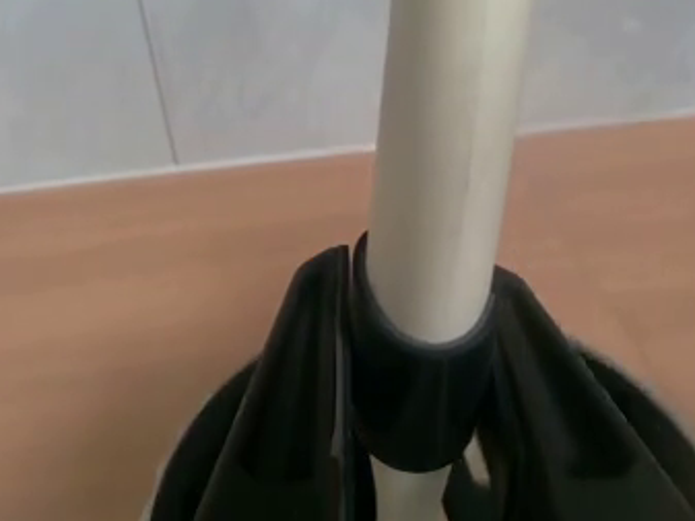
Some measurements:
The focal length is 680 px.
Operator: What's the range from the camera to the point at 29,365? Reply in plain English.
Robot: About 43.6 cm from the camera.
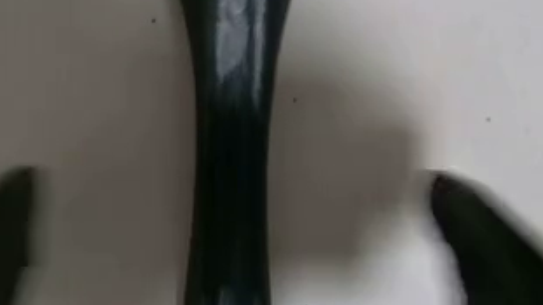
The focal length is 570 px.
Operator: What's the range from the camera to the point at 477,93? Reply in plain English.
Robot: About 14.3 cm from the camera.
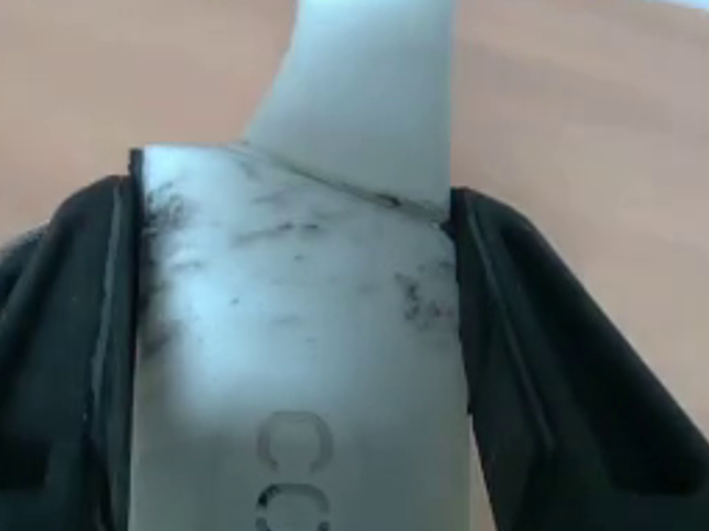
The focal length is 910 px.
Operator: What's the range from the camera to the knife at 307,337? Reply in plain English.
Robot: About 11.2 cm from the camera.
